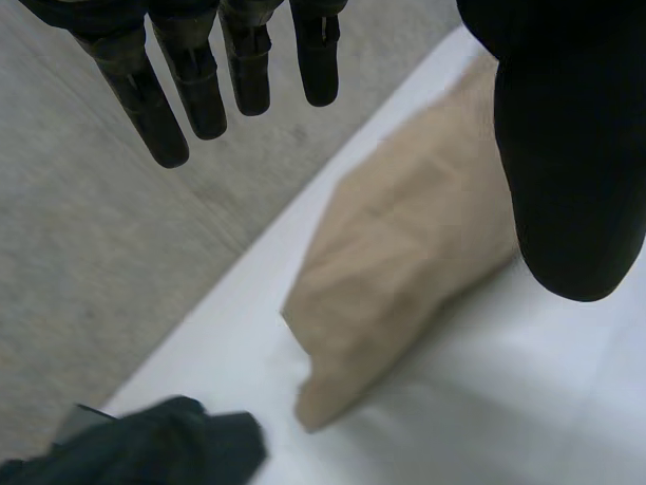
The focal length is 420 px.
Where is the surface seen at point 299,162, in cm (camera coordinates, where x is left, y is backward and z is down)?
(4.0, -71.0, -13.7)

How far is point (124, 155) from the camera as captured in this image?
22.63 inches

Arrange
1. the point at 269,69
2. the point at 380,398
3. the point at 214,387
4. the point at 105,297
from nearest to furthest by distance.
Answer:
the point at 380,398, the point at 214,387, the point at 105,297, the point at 269,69

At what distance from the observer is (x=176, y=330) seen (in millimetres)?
606

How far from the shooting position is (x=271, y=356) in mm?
359

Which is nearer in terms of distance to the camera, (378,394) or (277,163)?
(378,394)

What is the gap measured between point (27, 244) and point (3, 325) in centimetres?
10.4

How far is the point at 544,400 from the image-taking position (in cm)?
18.1

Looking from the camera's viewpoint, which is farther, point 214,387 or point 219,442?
point 214,387

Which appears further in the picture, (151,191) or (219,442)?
(151,191)

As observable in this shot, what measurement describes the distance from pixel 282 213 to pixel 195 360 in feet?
0.964

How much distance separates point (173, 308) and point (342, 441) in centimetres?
43.9

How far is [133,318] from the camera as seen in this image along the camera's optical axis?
58.4 centimetres

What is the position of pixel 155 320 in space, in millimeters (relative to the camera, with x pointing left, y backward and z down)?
(242, -599, 113)

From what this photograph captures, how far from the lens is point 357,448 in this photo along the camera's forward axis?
0.228 m

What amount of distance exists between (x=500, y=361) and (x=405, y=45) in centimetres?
76.5

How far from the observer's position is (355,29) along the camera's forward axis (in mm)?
763

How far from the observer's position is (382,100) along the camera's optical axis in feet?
2.613

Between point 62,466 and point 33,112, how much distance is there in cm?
45.3

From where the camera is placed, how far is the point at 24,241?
520 mm

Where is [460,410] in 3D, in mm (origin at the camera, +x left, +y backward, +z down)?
(-69, -204, 84)

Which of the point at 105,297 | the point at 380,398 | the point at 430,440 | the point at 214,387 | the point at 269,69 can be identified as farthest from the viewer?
the point at 269,69

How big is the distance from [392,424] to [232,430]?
0.114m
